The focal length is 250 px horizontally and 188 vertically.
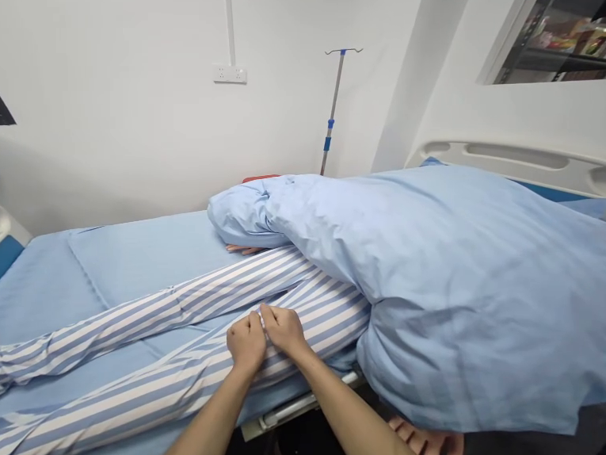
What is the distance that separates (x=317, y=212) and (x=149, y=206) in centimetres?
132.3

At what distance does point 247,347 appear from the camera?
1.354 ft

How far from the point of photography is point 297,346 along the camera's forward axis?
16.98 inches

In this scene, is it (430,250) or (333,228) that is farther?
(333,228)

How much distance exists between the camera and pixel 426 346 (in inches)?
16.15

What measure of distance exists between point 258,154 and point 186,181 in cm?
50.5

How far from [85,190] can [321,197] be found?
1556 millimetres

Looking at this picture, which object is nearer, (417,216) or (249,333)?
(249,333)

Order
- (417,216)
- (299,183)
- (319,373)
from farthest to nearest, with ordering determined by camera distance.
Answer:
(299,183), (417,216), (319,373)

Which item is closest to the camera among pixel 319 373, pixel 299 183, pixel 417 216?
pixel 319 373

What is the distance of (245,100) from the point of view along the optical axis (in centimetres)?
122.0

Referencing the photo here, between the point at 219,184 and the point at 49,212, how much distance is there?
1001mm

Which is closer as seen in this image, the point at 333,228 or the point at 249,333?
the point at 249,333

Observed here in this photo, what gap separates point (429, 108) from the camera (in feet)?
4.813

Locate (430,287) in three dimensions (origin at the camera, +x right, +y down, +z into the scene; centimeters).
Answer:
(18.3, 11.4, 40.5)

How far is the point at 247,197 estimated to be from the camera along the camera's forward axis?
0.747m

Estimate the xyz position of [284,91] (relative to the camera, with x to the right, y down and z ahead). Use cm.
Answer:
(-10.8, -98.0, 127.4)

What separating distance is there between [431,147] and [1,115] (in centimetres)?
215.1

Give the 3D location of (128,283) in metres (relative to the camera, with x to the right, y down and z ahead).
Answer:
(-0.511, 0.213, 0.672)

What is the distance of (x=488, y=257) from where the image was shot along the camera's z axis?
17.39 inches

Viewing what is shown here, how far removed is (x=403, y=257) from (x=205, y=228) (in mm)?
778

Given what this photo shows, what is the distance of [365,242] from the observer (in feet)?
1.555

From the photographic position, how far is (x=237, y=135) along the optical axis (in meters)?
1.353
